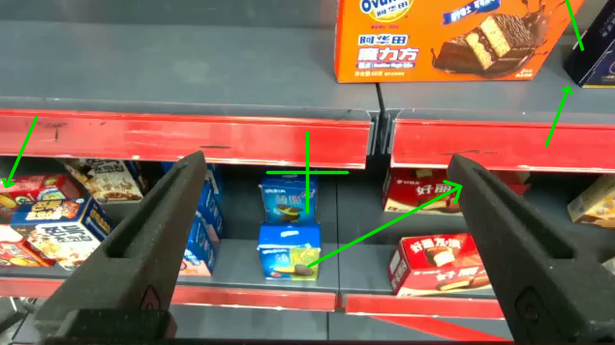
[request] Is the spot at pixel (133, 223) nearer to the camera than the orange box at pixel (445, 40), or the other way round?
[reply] spot at pixel (133, 223)
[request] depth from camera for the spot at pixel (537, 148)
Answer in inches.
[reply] 10.3
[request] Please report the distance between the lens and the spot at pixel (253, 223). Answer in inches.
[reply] 26.5
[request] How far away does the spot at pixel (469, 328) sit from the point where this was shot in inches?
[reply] 25.0
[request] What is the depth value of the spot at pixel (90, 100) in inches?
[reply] 10.5
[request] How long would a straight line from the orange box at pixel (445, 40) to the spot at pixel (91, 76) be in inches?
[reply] 12.4
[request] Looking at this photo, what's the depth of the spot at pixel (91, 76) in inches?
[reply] 11.4
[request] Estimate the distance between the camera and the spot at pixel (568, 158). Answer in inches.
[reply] 10.3
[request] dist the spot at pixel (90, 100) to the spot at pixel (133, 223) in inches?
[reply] 9.5
